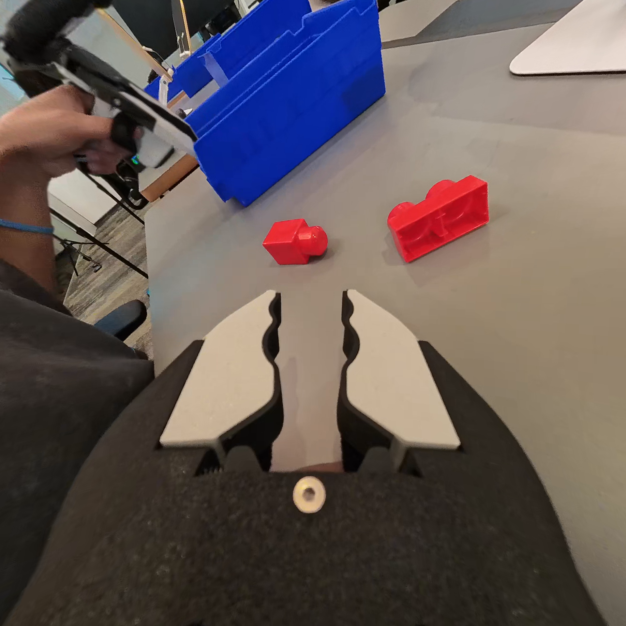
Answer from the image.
**Does the red single-stud block @ x=293, y=241 fall at a range of less than 4 in from the camera? Answer yes or no.**
no

**Does point x=51, y=244 fall at a range of less than 10 in from the camera? Answer yes or no.**
no

**Does the red two-stud plastic block @ x=438, y=220 fall at a range of less than 9 in from the camera? Answer yes or no.**
yes

**Does point x=343, y=284 fall at a range of less than 19 in from the camera? Answer yes or no.**
yes

**Does point x=60, y=138 fall at a range of less than 5 in from the camera? Answer yes or no.**
no

**Does point x=197, y=265 fall at a range of less than 26 in from the camera? Answer yes or no.**
yes

